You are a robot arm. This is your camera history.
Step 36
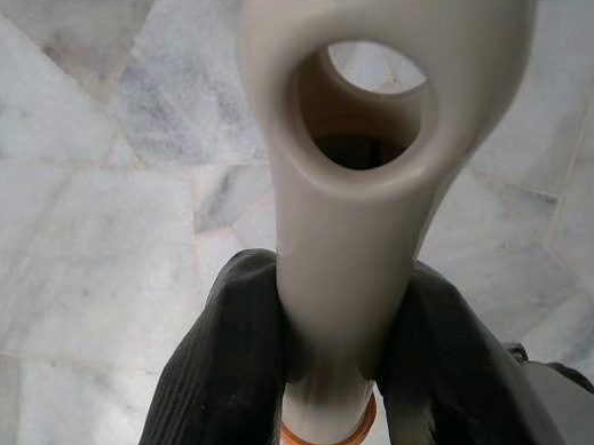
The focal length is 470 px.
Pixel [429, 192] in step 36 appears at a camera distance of 61 mm.
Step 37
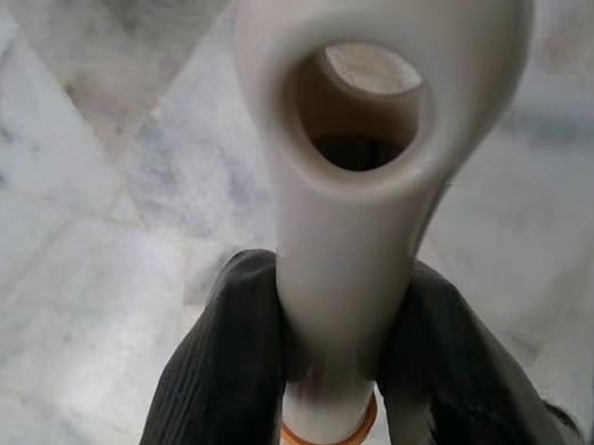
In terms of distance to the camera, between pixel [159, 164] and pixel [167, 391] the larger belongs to pixel [159, 164].
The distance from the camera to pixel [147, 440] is 57 mm.
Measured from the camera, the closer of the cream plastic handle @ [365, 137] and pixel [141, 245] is the cream plastic handle @ [365, 137].
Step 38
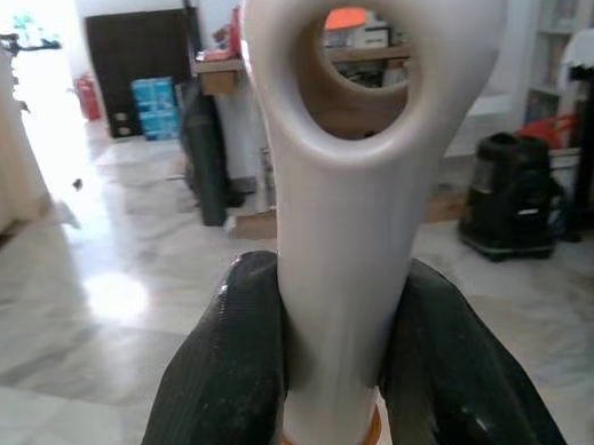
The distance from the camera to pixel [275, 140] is 61 mm.
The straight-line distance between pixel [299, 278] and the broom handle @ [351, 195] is 17 mm.
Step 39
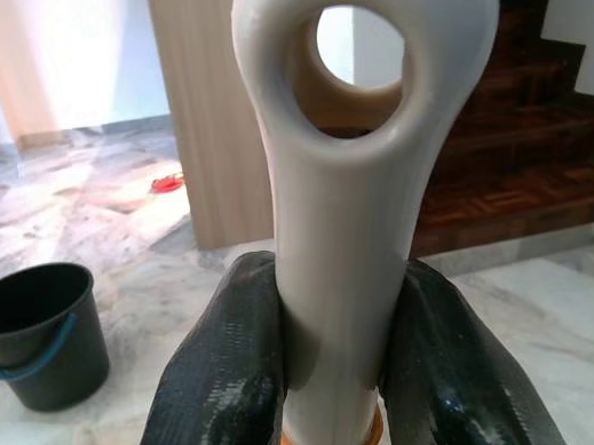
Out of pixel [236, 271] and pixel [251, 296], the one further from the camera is pixel [236, 271].
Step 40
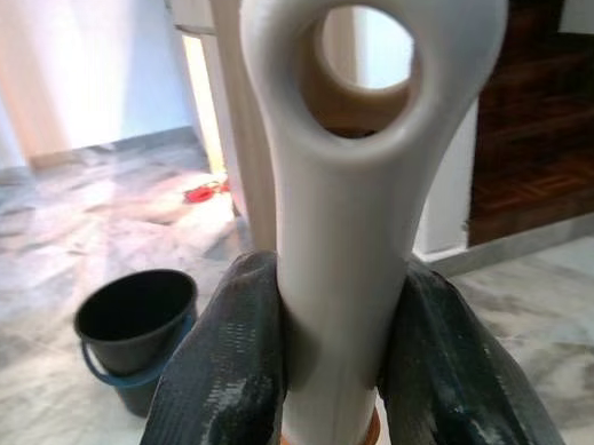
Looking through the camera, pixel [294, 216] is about 65 mm away.
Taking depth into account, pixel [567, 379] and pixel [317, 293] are 1153 mm apart.
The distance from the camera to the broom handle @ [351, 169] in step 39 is 59 mm.
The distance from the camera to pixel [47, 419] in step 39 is 1014 mm.
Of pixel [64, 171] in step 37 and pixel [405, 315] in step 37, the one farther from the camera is pixel [64, 171] in step 37.
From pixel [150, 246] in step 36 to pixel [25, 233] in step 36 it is 218 mm.
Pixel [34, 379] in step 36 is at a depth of 743 mm.
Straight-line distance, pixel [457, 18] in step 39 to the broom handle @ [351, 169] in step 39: 25 mm.
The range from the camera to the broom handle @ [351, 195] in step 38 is 60 mm.
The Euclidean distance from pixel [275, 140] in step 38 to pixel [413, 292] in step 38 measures 37 mm.
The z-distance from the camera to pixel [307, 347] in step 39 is 78 mm.
